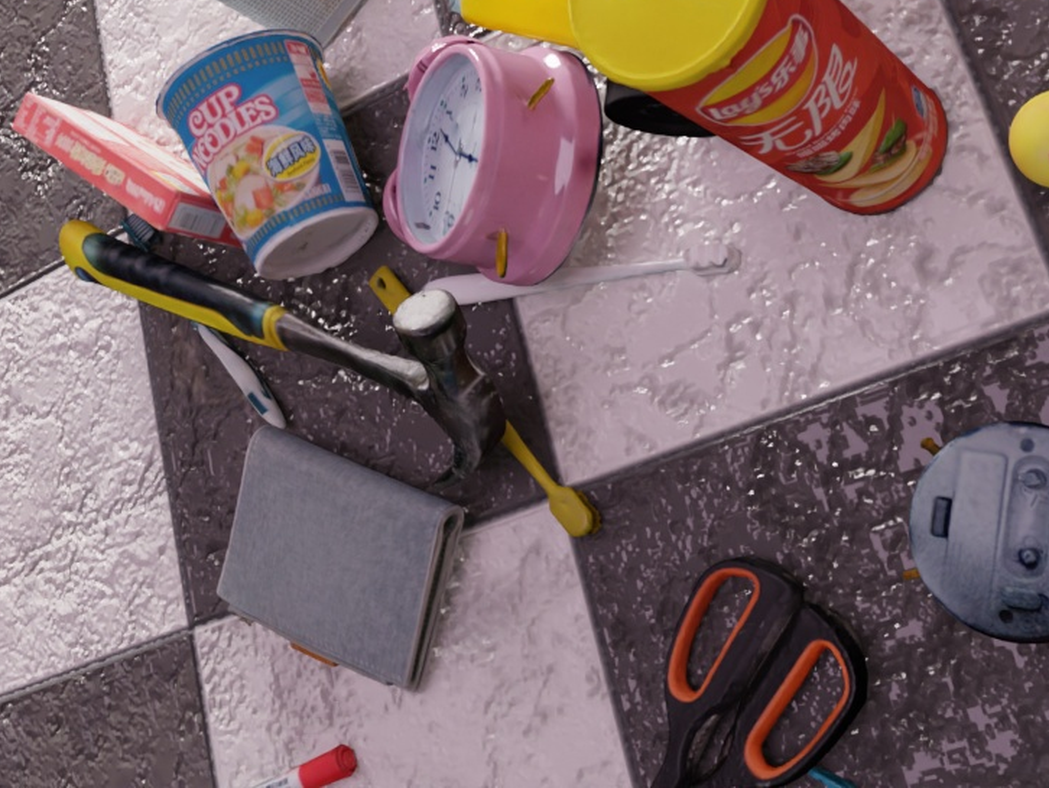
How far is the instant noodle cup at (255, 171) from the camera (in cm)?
71.9
